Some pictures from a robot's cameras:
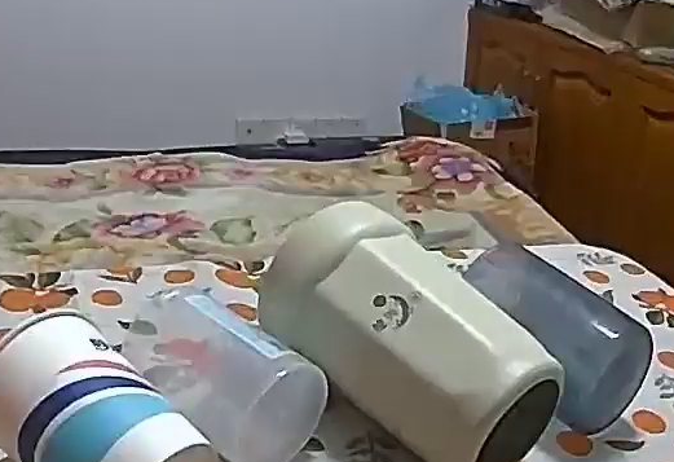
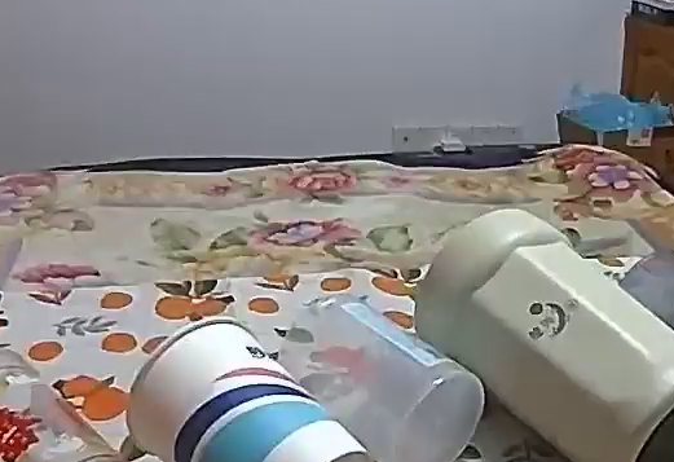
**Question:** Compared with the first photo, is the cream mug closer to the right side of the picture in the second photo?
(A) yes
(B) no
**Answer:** (A) yes

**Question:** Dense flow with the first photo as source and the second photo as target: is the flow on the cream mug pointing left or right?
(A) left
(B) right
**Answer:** (B) right

